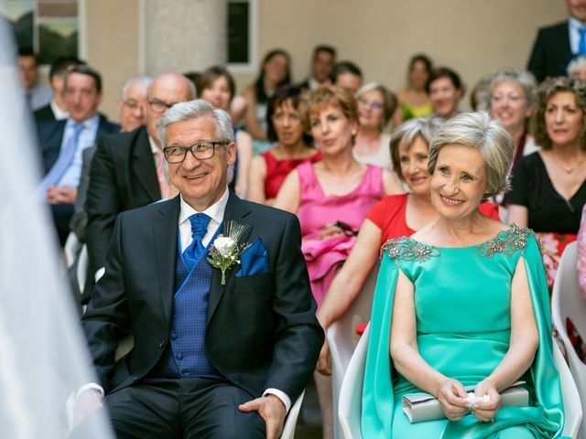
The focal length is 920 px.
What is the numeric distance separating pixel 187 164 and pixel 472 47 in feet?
24.6

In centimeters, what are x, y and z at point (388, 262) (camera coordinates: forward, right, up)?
(347, 36, -16)

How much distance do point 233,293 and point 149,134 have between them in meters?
2.05

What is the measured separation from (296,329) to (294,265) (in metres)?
0.25

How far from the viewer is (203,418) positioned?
3.26 meters

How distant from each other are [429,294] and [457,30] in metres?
7.64

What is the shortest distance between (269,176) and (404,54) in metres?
4.97

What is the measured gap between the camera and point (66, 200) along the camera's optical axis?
21.1 feet

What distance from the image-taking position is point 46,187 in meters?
6.52

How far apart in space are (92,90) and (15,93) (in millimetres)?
6370

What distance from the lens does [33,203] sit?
109 cm

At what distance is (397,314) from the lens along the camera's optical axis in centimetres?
339

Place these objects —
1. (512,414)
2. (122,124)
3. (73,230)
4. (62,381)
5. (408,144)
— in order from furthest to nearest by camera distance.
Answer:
(122,124) → (73,230) → (408,144) → (512,414) → (62,381)

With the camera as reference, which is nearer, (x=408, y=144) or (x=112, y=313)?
(x=112, y=313)

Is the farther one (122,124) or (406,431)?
(122,124)

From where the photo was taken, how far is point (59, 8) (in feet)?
35.9

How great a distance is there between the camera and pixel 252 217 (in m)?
3.62

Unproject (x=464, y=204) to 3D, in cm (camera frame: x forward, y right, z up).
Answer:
(344, 64, 6)

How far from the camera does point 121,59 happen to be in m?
10.9

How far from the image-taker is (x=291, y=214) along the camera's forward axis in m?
3.60

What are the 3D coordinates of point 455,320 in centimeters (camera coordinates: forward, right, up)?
(338, 60, -37)

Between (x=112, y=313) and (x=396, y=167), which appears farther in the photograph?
(x=396, y=167)

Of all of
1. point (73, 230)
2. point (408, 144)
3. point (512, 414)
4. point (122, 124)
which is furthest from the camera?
point (122, 124)
